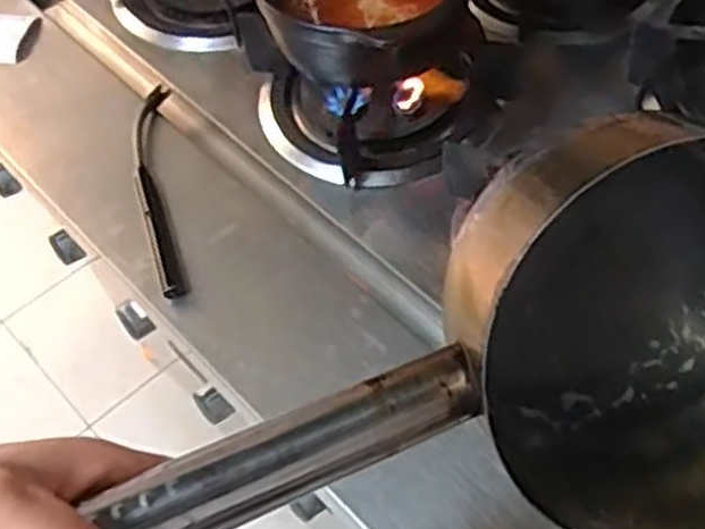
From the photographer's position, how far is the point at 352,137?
0.758 m

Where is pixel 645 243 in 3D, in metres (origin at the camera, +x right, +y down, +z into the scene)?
(0.144, -0.010, 0.419)

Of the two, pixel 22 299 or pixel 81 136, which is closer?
pixel 81 136

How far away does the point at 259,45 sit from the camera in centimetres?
81.1

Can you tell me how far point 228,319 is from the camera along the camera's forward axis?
0.698 m

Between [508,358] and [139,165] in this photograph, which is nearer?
[508,358]

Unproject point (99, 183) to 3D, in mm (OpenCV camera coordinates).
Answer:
(-209, -69, 765)

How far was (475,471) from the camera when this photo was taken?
608mm

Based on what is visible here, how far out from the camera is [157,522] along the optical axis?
30.9 centimetres

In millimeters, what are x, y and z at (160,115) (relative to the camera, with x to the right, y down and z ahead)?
(-174, -138, 834)

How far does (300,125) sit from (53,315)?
1.093 m

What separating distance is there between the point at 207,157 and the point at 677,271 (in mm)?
495

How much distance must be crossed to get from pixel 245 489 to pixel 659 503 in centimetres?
19.6

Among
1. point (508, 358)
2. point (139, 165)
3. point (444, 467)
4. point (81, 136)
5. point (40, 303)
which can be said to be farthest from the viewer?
point (40, 303)

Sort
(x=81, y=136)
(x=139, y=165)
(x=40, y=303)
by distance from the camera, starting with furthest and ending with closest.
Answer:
(x=40, y=303) > (x=81, y=136) > (x=139, y=165)

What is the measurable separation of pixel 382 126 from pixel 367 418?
1.484ft

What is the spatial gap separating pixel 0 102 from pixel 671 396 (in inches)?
27.86

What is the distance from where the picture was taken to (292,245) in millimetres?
724

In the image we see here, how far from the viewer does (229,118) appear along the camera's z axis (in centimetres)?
86.3

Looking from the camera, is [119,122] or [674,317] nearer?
[674,317]

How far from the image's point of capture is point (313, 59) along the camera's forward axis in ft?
2.382

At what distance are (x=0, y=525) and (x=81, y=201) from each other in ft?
1.686

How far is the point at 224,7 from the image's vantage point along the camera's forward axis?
2.917 feet
